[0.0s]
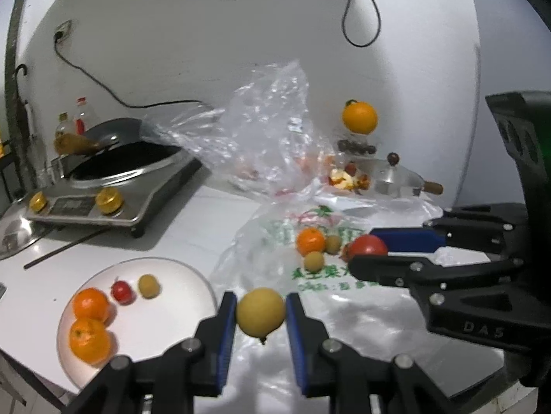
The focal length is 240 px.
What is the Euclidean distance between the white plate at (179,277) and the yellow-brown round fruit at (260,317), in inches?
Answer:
6.9 in.
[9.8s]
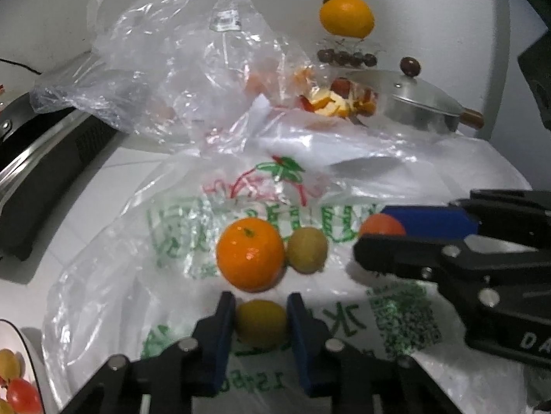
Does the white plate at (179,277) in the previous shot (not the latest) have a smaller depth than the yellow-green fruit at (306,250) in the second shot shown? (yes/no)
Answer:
No.
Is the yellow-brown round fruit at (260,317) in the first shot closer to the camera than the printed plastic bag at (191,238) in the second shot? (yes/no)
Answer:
Yes.
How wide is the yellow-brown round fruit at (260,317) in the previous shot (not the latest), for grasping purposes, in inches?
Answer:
1.0 in.
